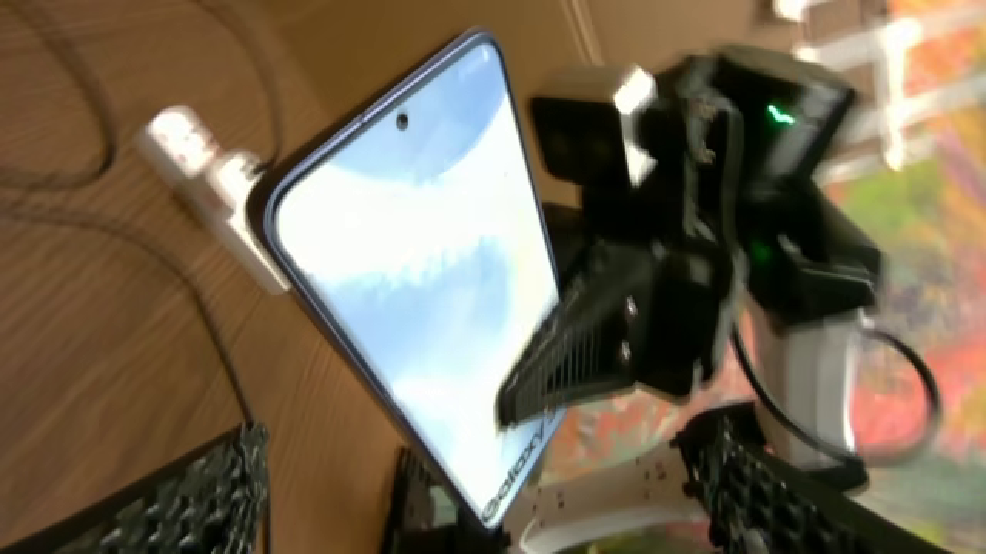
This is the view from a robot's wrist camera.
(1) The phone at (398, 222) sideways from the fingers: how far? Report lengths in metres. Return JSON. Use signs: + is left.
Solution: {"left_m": 0.023}
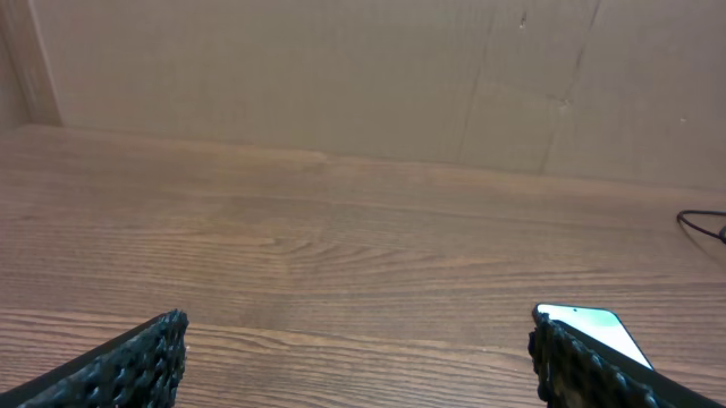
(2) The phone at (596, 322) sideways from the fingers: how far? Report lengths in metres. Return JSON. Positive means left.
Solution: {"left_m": -0.204}
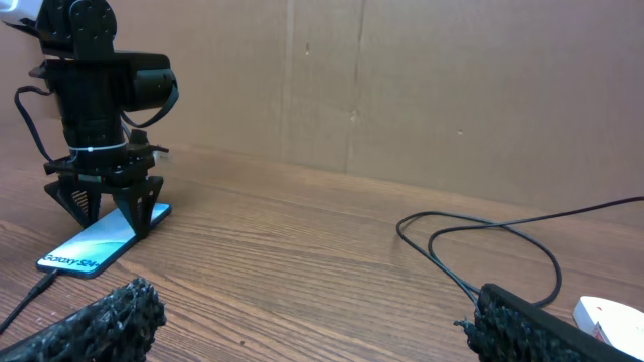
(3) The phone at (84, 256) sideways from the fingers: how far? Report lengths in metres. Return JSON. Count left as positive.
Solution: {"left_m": 0.270}
